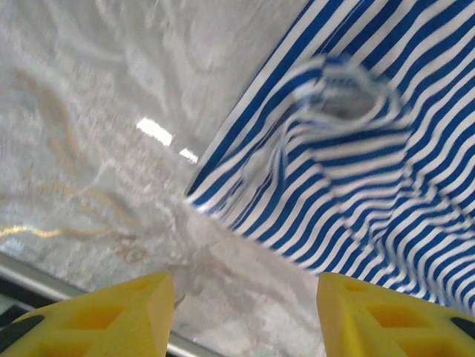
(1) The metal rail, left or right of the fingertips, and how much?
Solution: 15.8 centimetres left
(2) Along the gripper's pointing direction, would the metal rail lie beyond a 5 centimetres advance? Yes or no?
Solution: yes
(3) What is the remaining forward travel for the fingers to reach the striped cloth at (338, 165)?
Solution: approximately 6.8 centimetres
